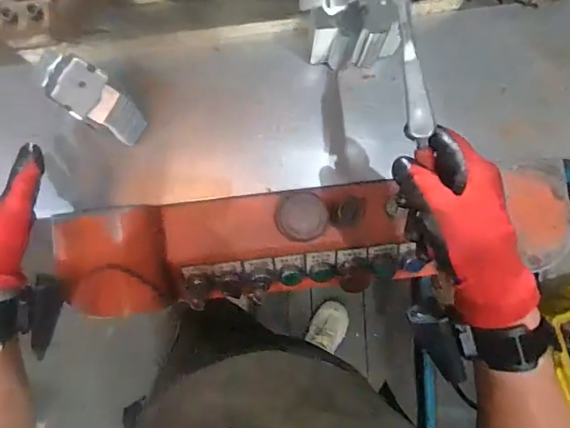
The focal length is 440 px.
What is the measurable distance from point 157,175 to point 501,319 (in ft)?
1.316

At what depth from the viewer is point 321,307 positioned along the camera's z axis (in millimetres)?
1317

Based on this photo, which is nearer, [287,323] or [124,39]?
[124,39]

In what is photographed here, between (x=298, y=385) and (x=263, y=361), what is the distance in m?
0.063

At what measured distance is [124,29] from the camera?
51.6 centimetres

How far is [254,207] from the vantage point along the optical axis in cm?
55.0

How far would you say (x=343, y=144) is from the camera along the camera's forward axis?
0.561m

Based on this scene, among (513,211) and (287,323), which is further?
(287,323)

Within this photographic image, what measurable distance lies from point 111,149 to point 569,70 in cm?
56.9

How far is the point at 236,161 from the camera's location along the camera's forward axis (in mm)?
558

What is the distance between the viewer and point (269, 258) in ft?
1.857

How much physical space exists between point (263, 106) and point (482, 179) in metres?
0.298

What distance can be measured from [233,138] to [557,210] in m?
0.382

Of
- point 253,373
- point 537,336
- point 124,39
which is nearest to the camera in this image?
point 537,336

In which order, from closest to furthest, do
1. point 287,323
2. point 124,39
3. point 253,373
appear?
point 253,373, point 124,39, point 287,323

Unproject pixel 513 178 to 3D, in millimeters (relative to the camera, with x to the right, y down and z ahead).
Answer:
(265, -42, 541)

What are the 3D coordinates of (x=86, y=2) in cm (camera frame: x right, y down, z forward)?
(-24.1, -25.6, 51.8)

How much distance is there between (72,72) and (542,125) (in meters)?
0.531

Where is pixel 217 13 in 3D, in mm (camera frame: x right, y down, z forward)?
(-85, -248, 543)

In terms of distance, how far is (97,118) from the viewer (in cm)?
43.3

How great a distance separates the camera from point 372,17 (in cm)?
47.7

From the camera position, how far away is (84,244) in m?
0.500
